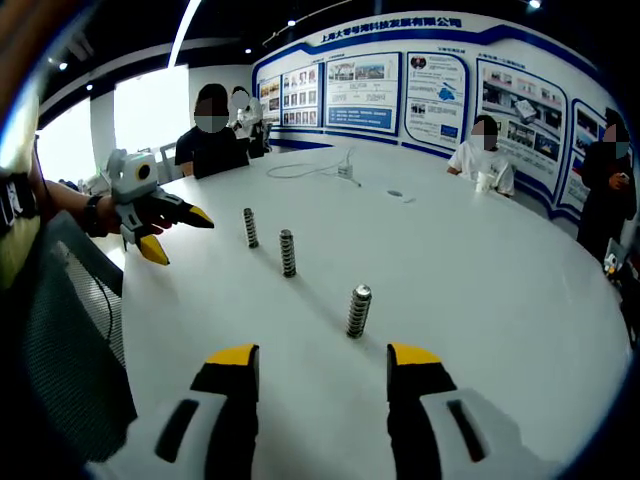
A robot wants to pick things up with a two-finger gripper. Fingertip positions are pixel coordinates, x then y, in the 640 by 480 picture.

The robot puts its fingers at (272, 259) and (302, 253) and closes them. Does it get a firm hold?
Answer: Yes

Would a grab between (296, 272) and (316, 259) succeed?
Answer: No

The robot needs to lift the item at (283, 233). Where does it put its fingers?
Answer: [[272, 257], [303, 254]]

